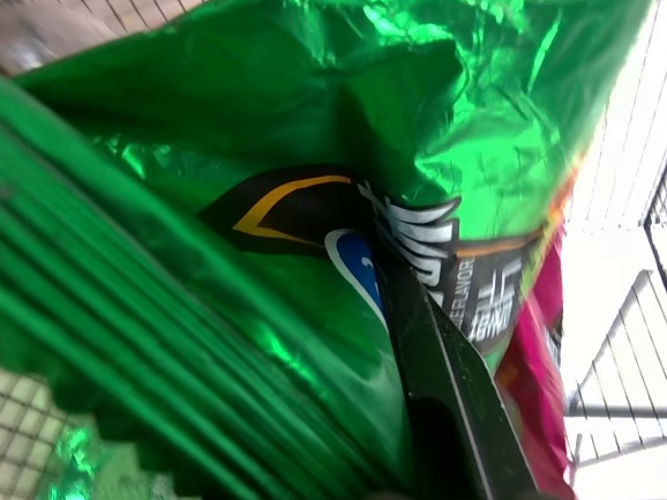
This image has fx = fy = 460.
<question>Along the viewing direction, how far away is the point at (164, 475)? Reply in plain English.</question>
<answer>About 6.7 centimetres from the camera.</answer>
<question>Depth check: is the point at (28, 342) in front of the point at (232, 200) from the camera's point of view? (Y/N)</question>
<answer>Y.</answer>
<question>the depth at the point at (358, 490)? Reply in plain English.</question>
<answer>Its depth is about 6.3 centimetres.</answer>
<question>Work out how far the point at (88, 243) is from the camera's viewpoint. Reply in plain English.</question>
<answer>The camera is 6.4 centimetres from the point at (88, 243).</answer>
<question>Please verify whether the lens is less than 3 centimetres from the point at (192, 435). (Y/N)</question>
<answer>N.</answer>
<question>At what distance from the camera does the point at (450, 211) appear? Reply in plain English.</question>
<answer>I'd estimate 7.8 centimetres.</answer>
